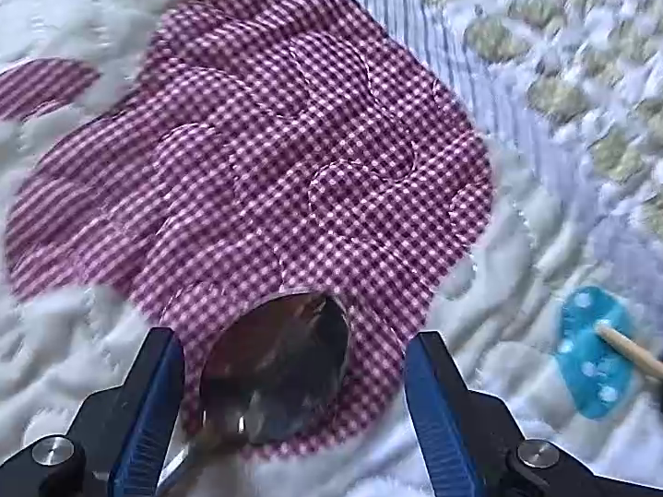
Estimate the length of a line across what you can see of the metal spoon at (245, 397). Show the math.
True span ~ 2.8 cm
Edges: (218, 336), (267, 444)
Apparent span = sqrt((267 - 218)**2 + (444 - 336)**2) = 119 px
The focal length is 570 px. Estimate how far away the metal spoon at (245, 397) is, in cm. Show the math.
Depth = focal length * true span / apparent span = 570 * 2.8 / 119 = 13.4 cm
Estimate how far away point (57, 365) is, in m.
0.127
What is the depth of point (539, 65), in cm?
16.1
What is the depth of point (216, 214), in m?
0.141
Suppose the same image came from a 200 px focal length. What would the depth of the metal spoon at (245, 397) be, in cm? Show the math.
Depth = focal length * true span / apparent span = 200 * 2.8 / 119 = 4.7 cm
